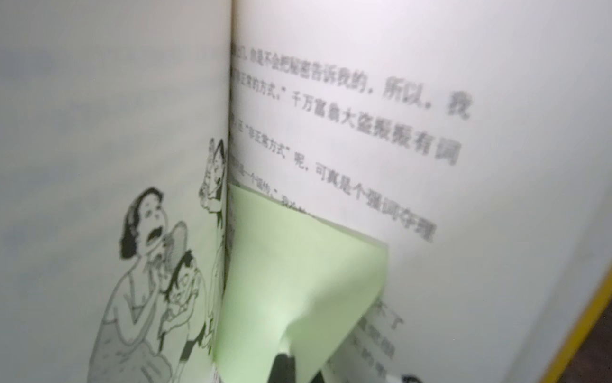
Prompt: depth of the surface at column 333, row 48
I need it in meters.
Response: The surface at column 333, row 48 sits about 0.08 meters away.

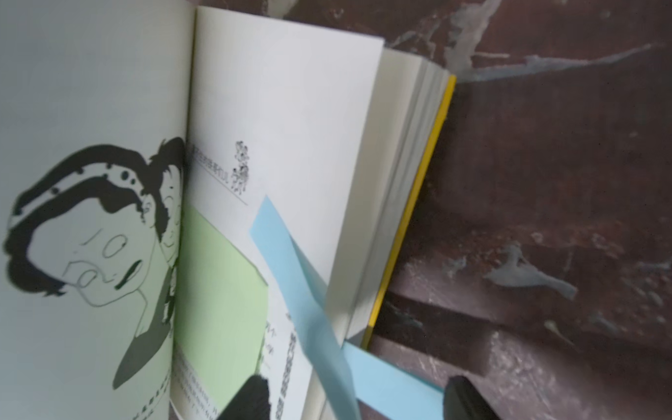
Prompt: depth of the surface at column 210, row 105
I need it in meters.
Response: The surface at column 210, row 105 sits about 0.14 meters away.

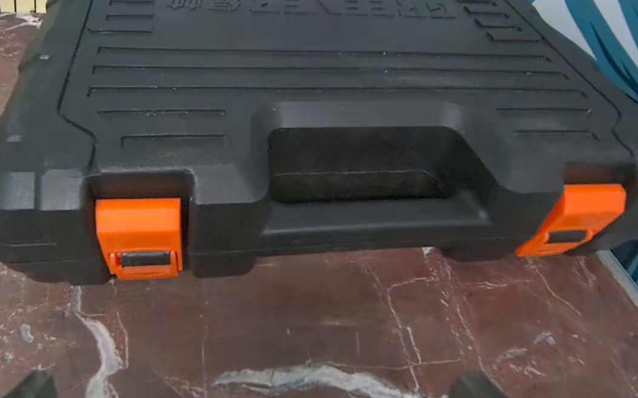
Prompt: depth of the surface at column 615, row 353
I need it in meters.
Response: The surface at column 615, row 353 sits about 0.26 meters away.

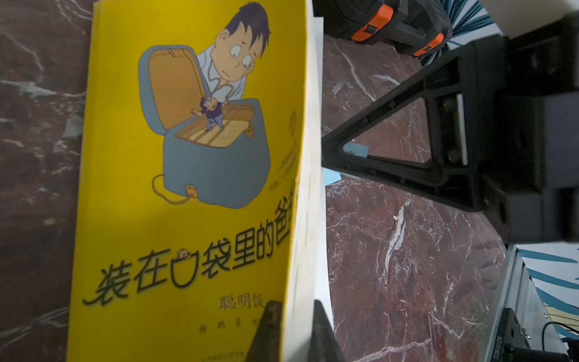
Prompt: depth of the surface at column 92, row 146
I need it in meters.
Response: The surface at column 92, row 146 sits about 0.13 meters away.

